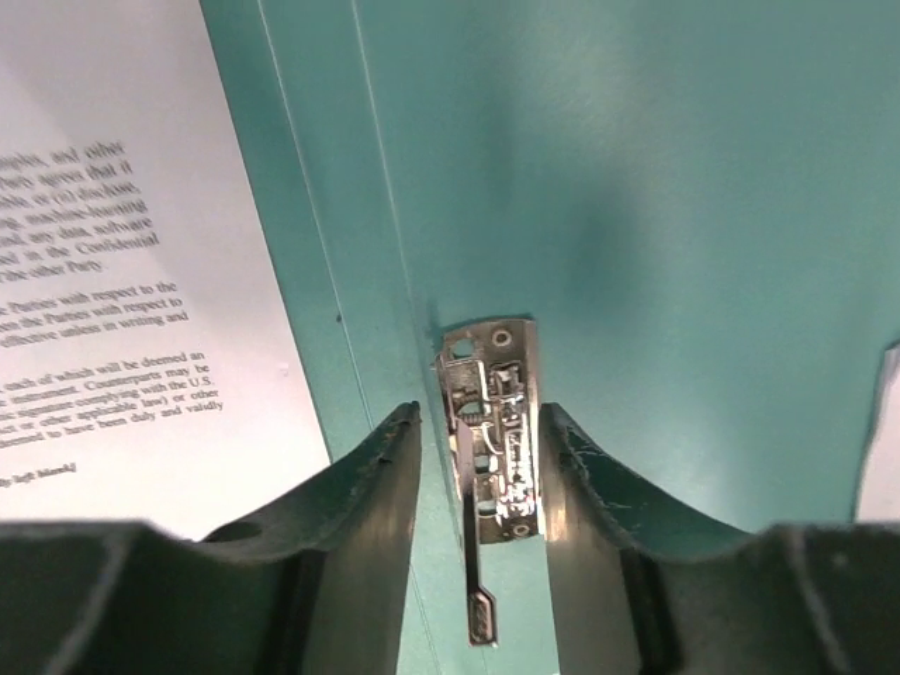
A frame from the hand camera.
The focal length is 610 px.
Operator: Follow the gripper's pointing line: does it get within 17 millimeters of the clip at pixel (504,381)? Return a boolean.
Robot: False
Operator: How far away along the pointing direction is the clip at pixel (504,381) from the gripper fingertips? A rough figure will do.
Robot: 3 centimeters.
